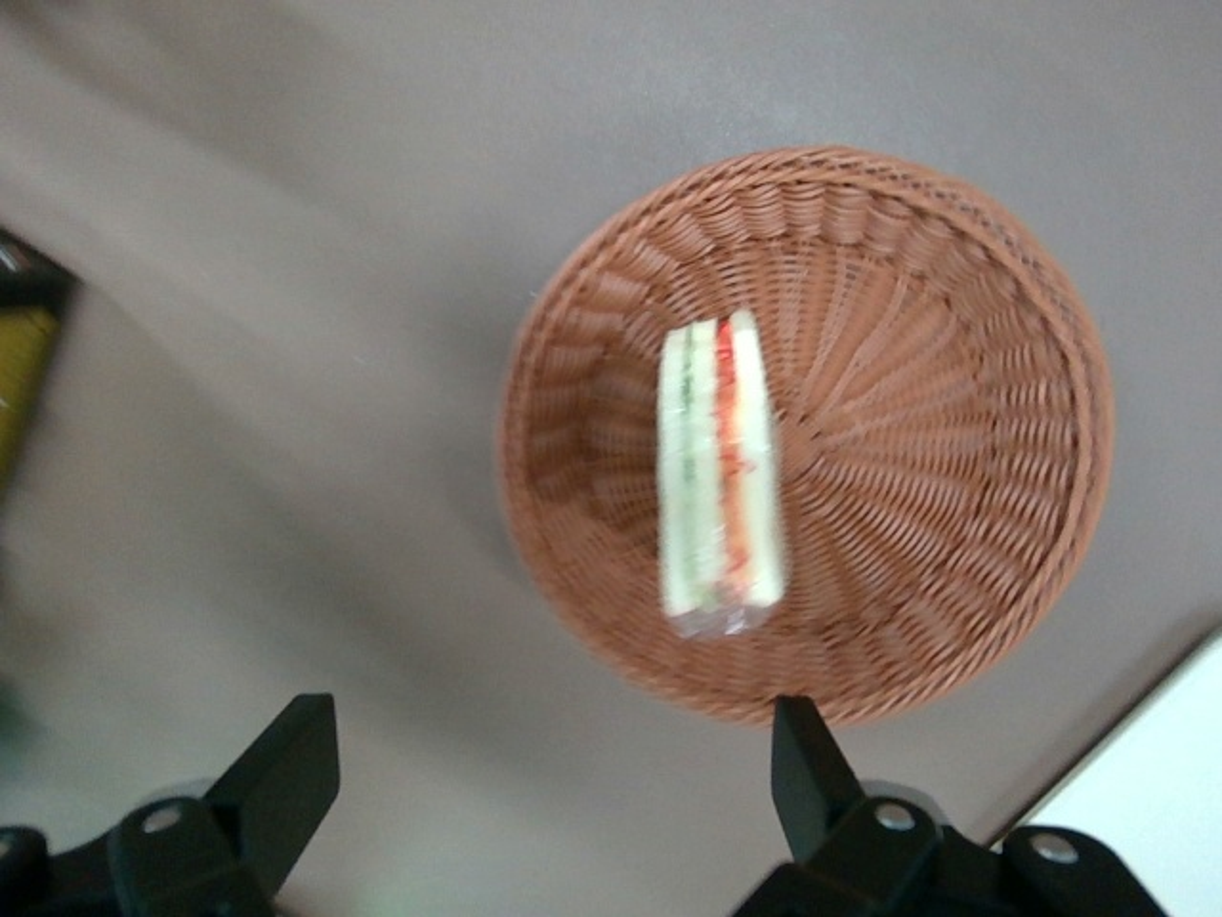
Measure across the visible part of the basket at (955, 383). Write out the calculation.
Real size ~ 29.0 cm
Edge pixels: (503, 434), (1112, 434)
Size in pixels = 1112 - 503 = 609 px
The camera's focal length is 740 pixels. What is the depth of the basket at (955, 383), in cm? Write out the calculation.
Depth = focal length * real size / size in pixels = 740 * 29.0 / 609 = 35.2 cm
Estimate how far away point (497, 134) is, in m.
0.39
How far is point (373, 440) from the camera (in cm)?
44.8
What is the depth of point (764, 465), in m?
0.33
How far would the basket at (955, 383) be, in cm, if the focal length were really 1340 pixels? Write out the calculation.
Depth = focal length * real size / size in pixels = 1340 * 29.0 / 609 = 63.8 cm
